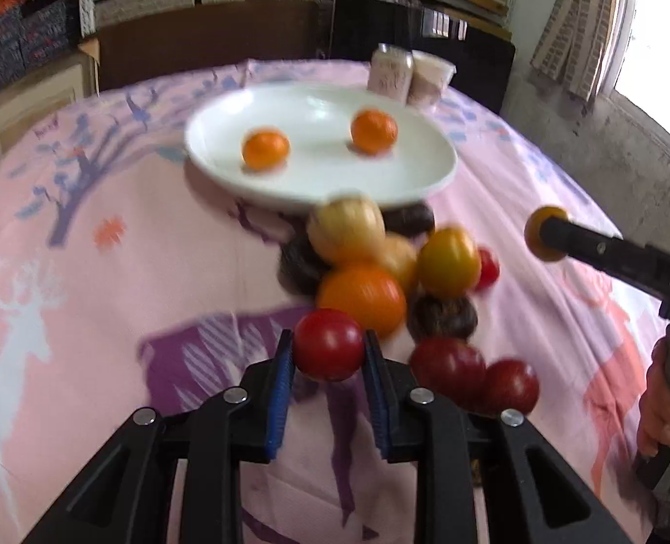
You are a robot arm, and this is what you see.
what's the real distance the spot at (121, 92) to the spot at (113, 74)
Measure in cm.

About 63.5 cm.

Work out how far the spot at (113, 74) is from the camera's viewpoint. Measure in cm.

About 66.8 cm.

distance from camera to the spot at (219, 151), in cm?

About 24.3 cm.

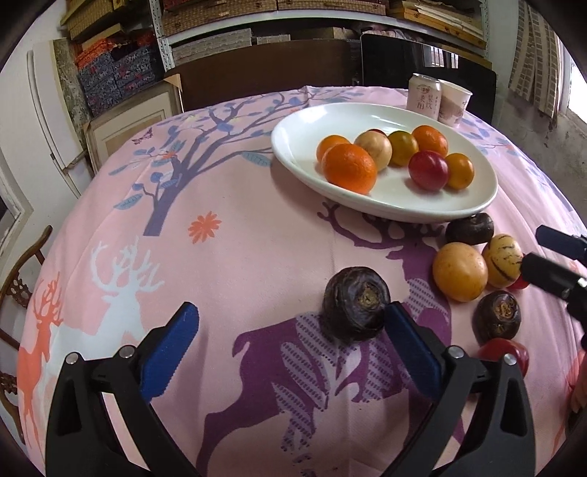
what's the real distance the spot at (360, 356) to the spot at (402, 216)
Measure in cm.

About 9.3 cm.

Work out how far the spot at (360, 356) is from the camera's viewpoint. Measure in cm.

About 11.2 cm.

distance from camera to the spot at (203, 356), in cm?

About 11.8 cm.

